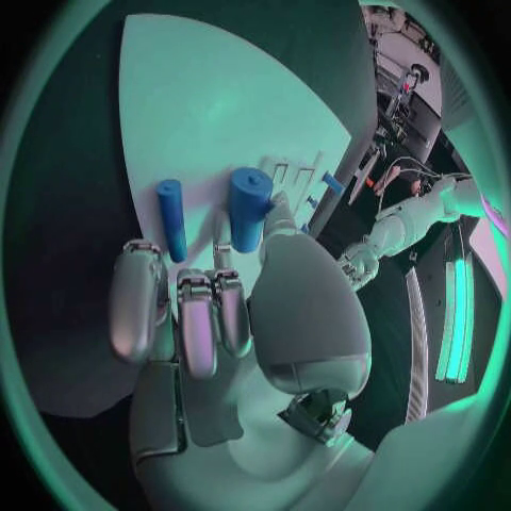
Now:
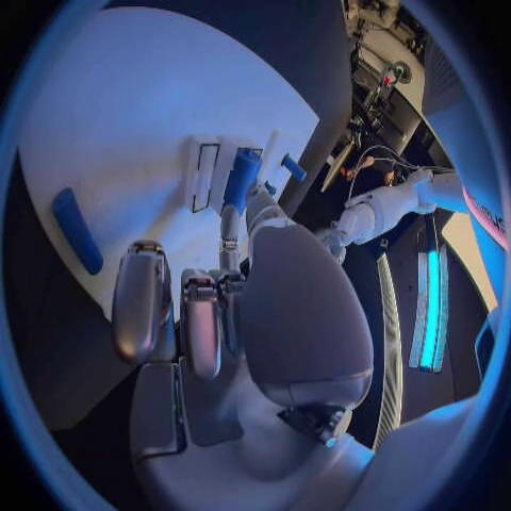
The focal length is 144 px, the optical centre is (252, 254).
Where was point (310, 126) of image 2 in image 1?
[344, 144]
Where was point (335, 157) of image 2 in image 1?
[362, 168]
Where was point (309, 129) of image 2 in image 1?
[343, 146]
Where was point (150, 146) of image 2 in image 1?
[238, 159]
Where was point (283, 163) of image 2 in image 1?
[324, 179]
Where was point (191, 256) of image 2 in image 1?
[245, 259]
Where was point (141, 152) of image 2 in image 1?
[231, 163]
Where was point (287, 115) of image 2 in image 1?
[329, 137]
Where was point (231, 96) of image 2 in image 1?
[295, 124]
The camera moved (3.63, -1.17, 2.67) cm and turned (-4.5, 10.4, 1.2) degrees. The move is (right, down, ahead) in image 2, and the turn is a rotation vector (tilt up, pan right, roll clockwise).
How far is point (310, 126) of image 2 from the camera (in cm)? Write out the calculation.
In image 1: (344, 144)
Lens distortion: too large to triangulate
Estimated depth ≈ 22.5 cm
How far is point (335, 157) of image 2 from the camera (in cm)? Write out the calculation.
In image 1: (362, 168)
Lens distortion: too large to triangulate
Estimated depth ≈ 135.9 cm
